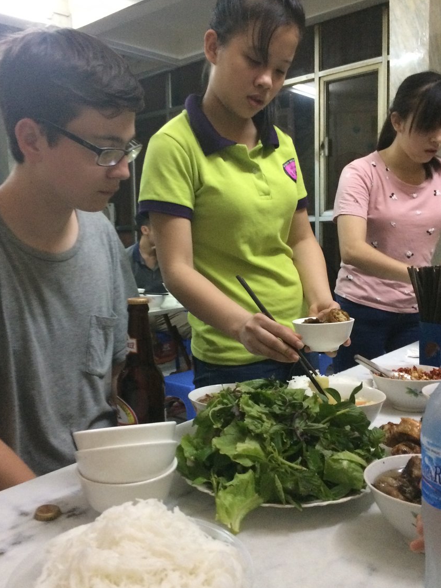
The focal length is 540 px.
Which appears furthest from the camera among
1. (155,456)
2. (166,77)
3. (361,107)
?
(166,77)

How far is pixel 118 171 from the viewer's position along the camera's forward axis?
1160 mm

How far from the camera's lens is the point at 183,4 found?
486 centimetres

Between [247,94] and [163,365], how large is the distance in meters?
3.00

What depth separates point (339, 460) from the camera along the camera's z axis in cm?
77

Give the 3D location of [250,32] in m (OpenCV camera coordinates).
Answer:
(0.07, -0.63, 1.28)

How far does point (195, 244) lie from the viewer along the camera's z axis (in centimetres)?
141

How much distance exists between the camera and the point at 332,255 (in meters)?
4.84

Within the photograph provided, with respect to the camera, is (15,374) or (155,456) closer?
(155,456)

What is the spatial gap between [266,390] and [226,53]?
869 mm

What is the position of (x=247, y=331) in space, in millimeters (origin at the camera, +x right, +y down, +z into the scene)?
(55, 77, 1104)

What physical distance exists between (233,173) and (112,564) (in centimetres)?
105

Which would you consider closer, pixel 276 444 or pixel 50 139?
pixel 276 444

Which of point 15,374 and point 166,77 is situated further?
point 166,77

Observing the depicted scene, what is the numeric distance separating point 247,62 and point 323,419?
2.92 feet

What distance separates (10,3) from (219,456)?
5304 millimetres

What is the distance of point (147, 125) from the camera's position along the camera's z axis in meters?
6.39

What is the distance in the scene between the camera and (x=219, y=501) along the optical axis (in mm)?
728

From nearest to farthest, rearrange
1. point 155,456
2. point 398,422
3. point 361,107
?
1. point 155,456
2. point 398,422
3. point 361,107

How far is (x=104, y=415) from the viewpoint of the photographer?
128cm

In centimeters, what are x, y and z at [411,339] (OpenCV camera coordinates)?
(72, 17, 204)

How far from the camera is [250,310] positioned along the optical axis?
1.45m

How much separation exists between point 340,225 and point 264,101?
29.8 inches
